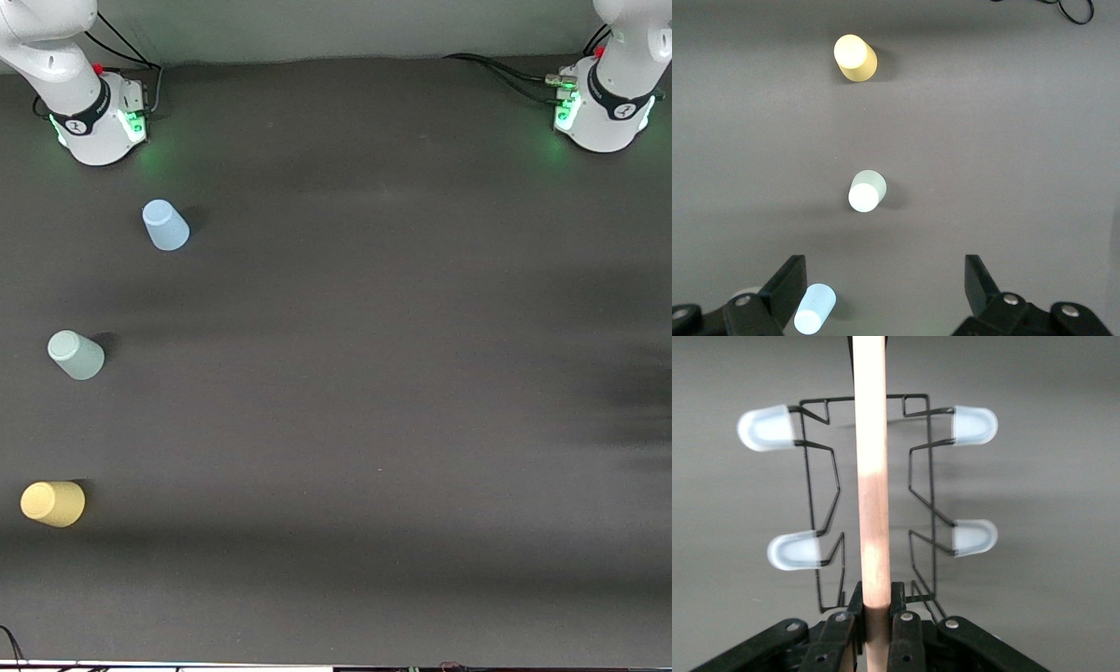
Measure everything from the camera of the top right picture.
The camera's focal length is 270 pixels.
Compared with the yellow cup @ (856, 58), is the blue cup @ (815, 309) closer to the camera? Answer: no
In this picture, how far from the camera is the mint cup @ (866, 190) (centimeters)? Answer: Roughly 50 centimeters.
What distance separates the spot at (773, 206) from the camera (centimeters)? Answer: Close to 60 centimeters.
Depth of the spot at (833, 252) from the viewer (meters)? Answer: It's about 0.62 meters away.
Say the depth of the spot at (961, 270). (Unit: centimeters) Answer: It's roughly 62 centimeters from the lens.
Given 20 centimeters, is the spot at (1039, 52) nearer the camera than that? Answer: no
